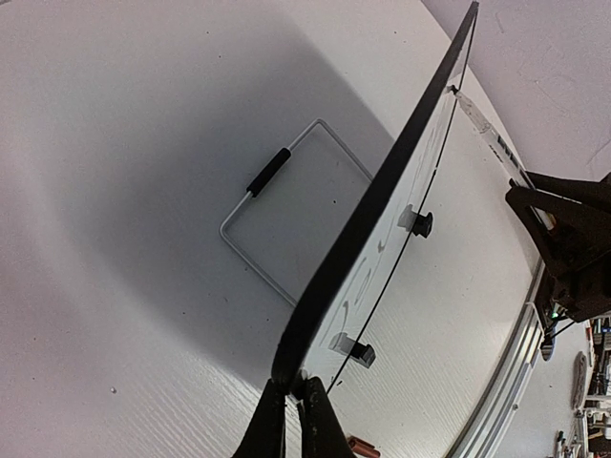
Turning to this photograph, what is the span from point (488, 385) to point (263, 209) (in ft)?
1.307

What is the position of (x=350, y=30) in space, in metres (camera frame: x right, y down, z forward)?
(0.074, -0.267, 0.392)

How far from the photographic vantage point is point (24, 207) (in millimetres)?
177

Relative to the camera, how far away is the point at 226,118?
0.271 metres

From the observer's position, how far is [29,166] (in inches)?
7.20

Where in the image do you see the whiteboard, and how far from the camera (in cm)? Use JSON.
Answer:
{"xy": [382, 196], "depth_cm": 7.3}

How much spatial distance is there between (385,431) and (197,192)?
28.9 cm

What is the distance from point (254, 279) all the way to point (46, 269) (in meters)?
0.159

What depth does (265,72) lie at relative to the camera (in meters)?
0.303

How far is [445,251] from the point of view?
0.370 m

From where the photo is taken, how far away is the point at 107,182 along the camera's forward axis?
0.212m

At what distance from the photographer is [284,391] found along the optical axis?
0.081m

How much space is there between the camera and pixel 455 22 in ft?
1.798

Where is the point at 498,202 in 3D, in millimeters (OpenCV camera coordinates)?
(339, -34, 474)

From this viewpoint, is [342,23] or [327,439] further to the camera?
[342,23]

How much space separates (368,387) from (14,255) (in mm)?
317

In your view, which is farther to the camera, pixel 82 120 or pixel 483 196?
pixel 483 196

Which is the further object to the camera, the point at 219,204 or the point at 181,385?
the point at 219,204
